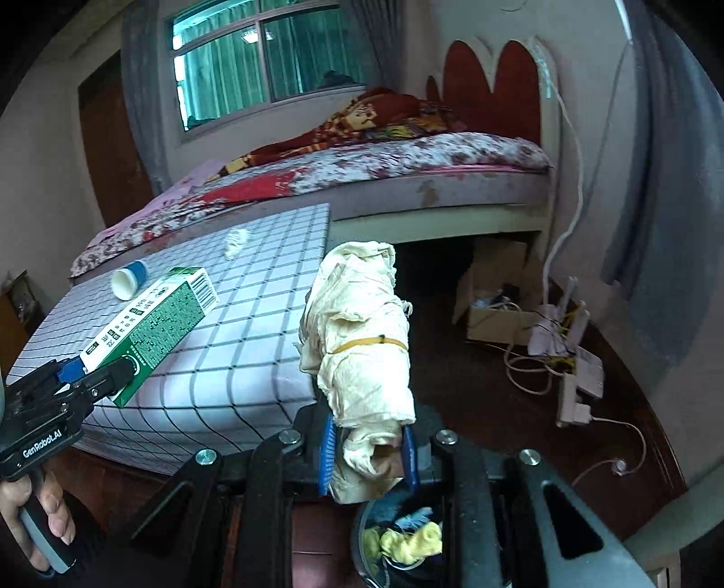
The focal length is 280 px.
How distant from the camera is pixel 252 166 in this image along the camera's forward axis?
1264 mm

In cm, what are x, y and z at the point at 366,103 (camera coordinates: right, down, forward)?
(1.3, -118.7, 126.4)

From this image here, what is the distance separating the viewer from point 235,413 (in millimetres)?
218

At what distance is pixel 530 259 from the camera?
815 millimetres

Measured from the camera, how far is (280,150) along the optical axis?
54.91 inches

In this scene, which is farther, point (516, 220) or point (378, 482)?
point (516, 220)

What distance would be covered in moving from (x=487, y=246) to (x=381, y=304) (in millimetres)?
882

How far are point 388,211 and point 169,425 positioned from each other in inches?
27.10

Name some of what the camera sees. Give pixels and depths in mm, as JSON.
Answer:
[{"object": "bed", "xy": [385, 172], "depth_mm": 651}, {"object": "trash bin", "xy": [407, 534], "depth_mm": 337}, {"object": "cardboard box", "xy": [493, 290], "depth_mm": 909}, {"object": "carton", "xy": [154, 321], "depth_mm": 158}]

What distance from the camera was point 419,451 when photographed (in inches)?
2.84

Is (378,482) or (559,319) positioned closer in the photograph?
(378,482)

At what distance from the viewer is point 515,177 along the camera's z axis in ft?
2.165

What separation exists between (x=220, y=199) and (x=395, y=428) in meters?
0.795

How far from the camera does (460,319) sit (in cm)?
82.5

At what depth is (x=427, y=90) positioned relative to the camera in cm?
146.9

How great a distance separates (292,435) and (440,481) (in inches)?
1.81

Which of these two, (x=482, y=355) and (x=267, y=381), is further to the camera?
(x=482, y=355)

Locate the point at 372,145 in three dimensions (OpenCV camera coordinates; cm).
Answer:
(3.5, -69.5, 102.1)
